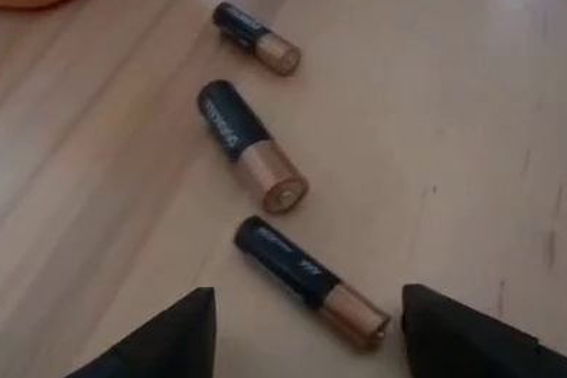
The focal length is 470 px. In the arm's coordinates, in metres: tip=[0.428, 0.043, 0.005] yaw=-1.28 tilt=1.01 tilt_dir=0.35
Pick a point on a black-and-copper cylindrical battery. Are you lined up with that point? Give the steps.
Black-and-copper cylindrical battery: at (310, 280)
Where the gripper would land, going straight down: (302, 308)
Offset right in the picture ≈ 0.002 m
Offset up in the picture ≈ 0.005 m
Picture right, in the arm's axes = (cos(yaw), sin(yaw)) = (cos(-1.28), sin(-1.28)) = (0.287, -0.958)
Picture up, in the arm's axes = (-sin(yaw), cos(yaw)) = (0.958, 0.287)
Move = offset right × picture right + offset up × picture up = 0.002 × (0.287, -0.958) + 0.005 × (0.958, 0.287) = (0.005, 0.000) m
Target = tip + move = (0.428, 0.043) + (0.005, 0.000) = (0.433, 0.043) m
Distance to move = √(0.005² + 0.000²) = 0.005 m
Lined up (within 0.02 m)? 0.005 < 0.02, so yes
